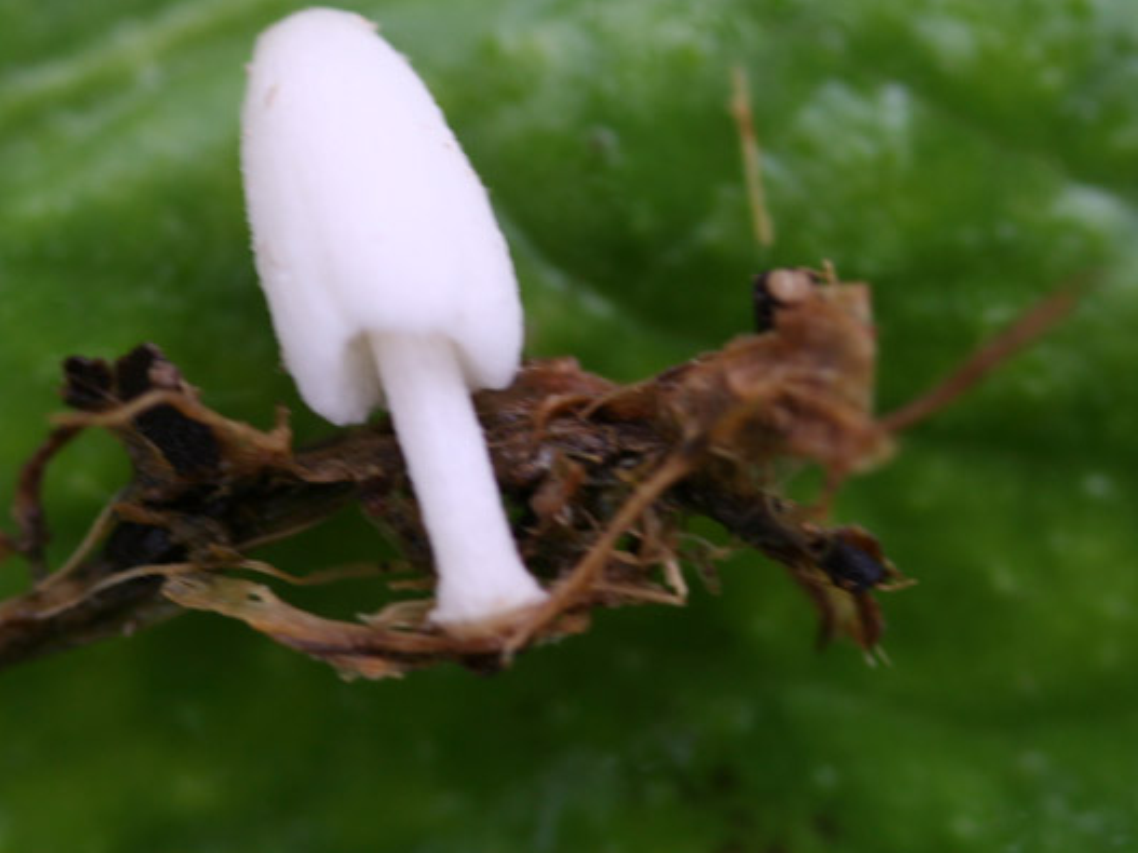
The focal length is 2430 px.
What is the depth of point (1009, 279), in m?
0.065
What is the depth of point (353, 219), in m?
0.057
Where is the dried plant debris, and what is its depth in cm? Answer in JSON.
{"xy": [545, 461], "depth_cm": 5.9}
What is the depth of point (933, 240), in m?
0.065
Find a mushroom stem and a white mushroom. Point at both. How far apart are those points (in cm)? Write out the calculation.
Mushroom stem: pixel (452, 482), depth ≈ 5.7 cm
White mushroom: pixel (385, 281), depth ≈ 5.6 cm
Gap in the image plane ≈ 0.5 cm
Depth gap = 5.7 - 5.6 = 0.1 cm
Straight-line distance = sqrt(gap in the image plane^2 + depth gap^2) = sqrt(0.5^2 + 0.1^2) = 0.5 cm
